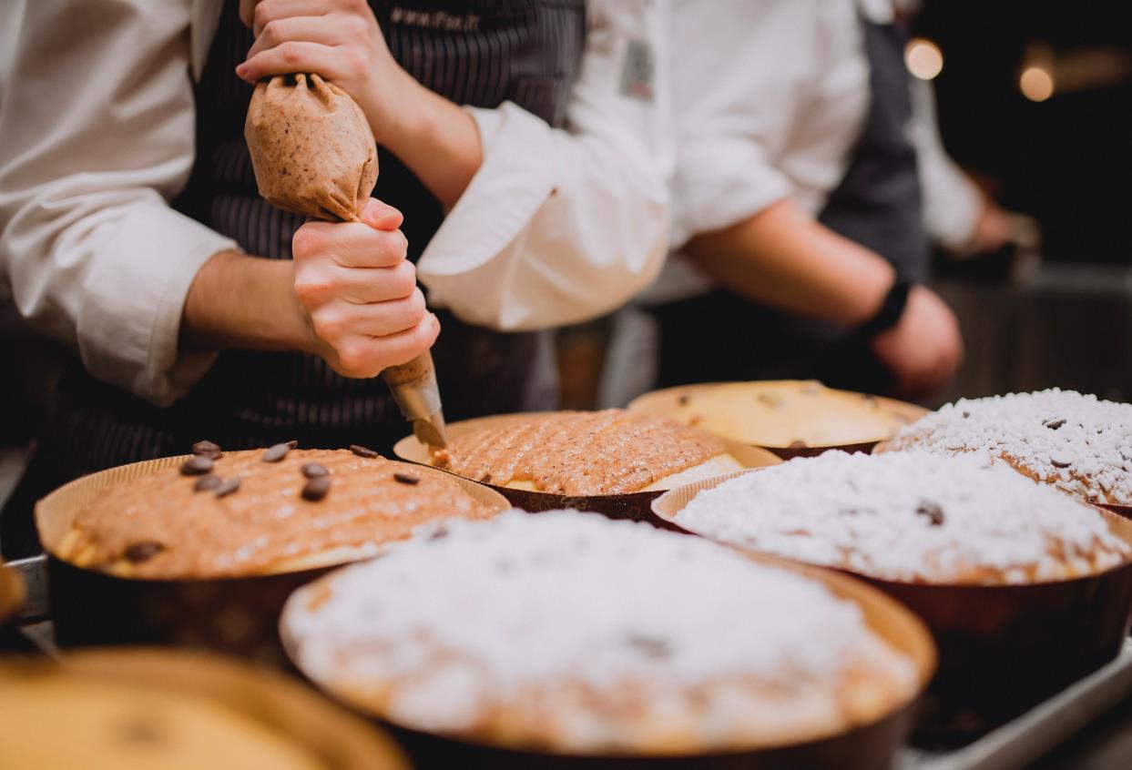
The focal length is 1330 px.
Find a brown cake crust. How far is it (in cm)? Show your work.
Position in the image: (259, 514)
Edges: (65, 538), (489, 508)
Size in pixels = sqrt((489 - 65)^2 + (538 - 508)^2) = 425 px
True size ≈ 18.9 cm
Depth = focal length * true size / size in pixels = 1330 * 18.9 / 425 = 59.1 cm
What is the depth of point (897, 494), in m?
0.617
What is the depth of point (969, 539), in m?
0.585
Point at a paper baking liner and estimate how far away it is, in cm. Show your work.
Position in the image: (778, 757)
Edges: (321, 685), (927, 681)
Size in pixels = sqrt((927 - 321)^2 + (685 - 681)^2) = 606 px
True size ≈ 21.2 cm
Depth = focal length * true size / size in pixels = 1330 * 21.2 / 606 = 46.5 cm
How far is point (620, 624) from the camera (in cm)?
48.7
